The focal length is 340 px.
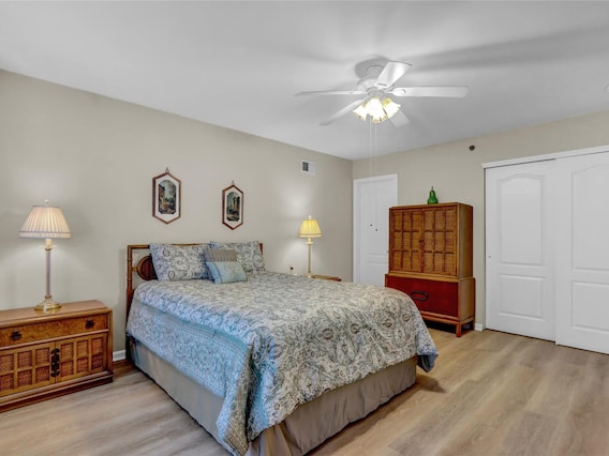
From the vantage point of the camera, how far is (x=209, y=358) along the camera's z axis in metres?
1.99

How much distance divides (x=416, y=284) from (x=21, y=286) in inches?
160

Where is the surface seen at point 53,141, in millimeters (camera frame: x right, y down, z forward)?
(-2164, -745, 3013)

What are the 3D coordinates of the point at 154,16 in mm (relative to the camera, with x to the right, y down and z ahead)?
(-894, -1271, 2067)

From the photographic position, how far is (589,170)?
11.3 ft

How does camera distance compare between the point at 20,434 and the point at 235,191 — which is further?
the point at 235,191

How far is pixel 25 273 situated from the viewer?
9.42 ft

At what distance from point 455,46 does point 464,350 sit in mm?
2891

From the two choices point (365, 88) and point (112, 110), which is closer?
point (365, 88)

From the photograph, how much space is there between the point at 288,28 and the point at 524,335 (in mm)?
4128

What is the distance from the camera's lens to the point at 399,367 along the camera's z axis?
252cm

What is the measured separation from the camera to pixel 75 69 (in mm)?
2742

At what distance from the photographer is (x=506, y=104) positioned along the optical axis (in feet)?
10.6

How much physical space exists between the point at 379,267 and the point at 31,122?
4.57 meters

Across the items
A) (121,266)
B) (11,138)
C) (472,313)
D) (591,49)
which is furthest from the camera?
(472,313)

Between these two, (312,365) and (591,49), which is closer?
(312,365)

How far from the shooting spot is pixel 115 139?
3343 millimetres

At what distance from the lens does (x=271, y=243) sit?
4.63m

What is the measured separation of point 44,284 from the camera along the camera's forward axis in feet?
9.71

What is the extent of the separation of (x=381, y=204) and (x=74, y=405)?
4.42 metres

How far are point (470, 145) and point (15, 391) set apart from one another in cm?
512

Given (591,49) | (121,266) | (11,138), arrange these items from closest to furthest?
(591,49) → (11,138) → (121,266)

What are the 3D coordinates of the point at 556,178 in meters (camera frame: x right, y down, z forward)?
(2.82, -0.56, 3.64)
